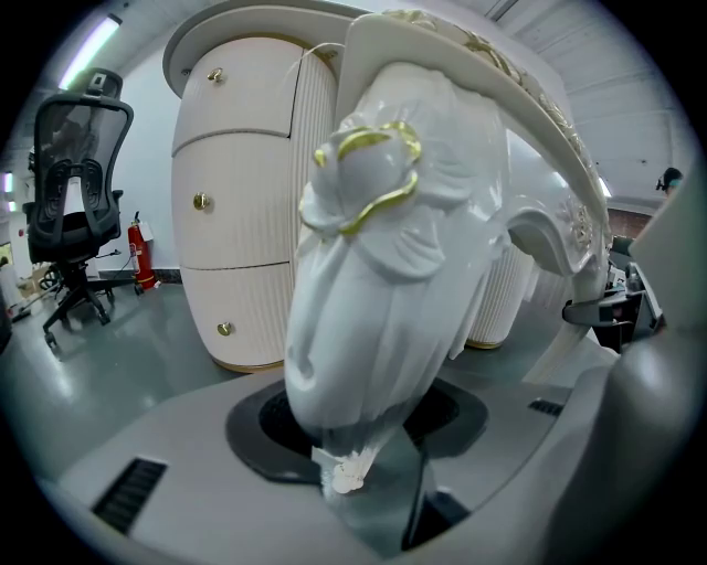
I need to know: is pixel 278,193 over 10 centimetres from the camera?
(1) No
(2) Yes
2

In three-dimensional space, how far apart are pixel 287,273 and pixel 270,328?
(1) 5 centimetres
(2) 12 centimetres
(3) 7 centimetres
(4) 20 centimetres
2

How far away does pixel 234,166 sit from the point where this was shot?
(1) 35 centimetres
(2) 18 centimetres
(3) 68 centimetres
2

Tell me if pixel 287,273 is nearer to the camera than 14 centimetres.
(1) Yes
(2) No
2

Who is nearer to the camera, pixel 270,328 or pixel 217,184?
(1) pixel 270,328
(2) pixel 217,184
2

